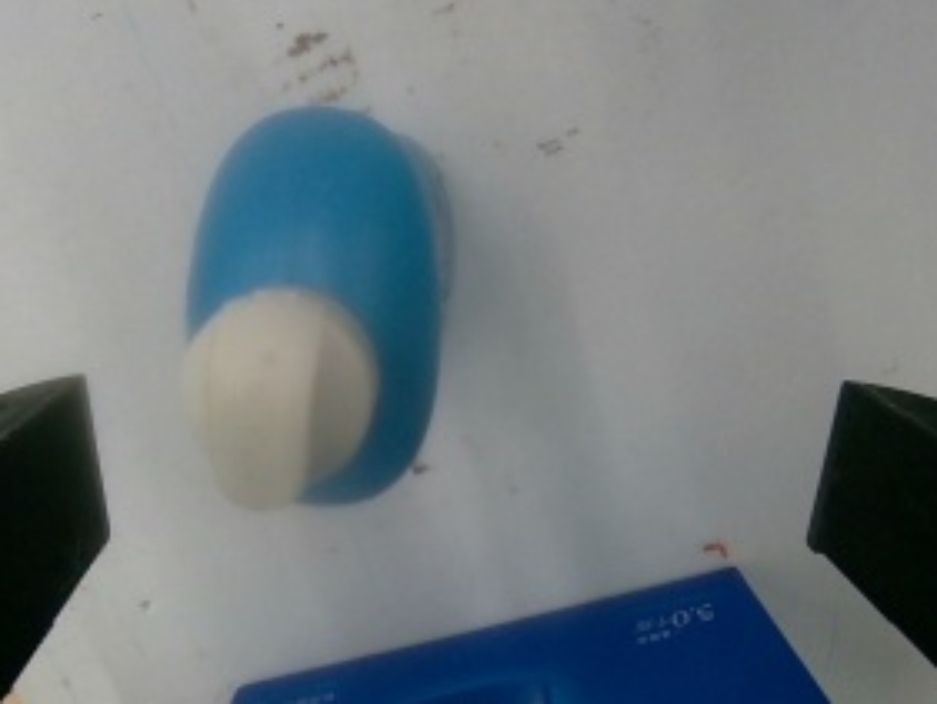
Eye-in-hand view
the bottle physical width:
50 millimeters
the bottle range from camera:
114 millimeters
